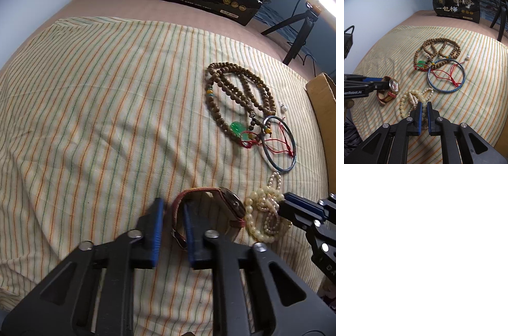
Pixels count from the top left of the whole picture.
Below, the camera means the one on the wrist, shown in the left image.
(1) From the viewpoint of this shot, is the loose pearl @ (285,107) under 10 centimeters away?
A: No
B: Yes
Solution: A
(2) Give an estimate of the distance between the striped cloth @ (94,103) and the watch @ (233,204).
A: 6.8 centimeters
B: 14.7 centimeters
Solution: B
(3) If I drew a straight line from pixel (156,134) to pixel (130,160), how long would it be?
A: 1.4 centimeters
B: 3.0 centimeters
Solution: B
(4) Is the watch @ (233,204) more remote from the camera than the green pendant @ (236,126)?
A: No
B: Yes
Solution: A
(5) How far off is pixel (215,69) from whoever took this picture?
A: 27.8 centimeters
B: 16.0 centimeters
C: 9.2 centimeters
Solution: B
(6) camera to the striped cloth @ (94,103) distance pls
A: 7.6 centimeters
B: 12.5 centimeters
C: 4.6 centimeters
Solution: B
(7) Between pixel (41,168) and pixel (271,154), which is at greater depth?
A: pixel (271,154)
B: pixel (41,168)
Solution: A
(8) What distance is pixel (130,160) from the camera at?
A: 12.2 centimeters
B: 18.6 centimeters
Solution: A
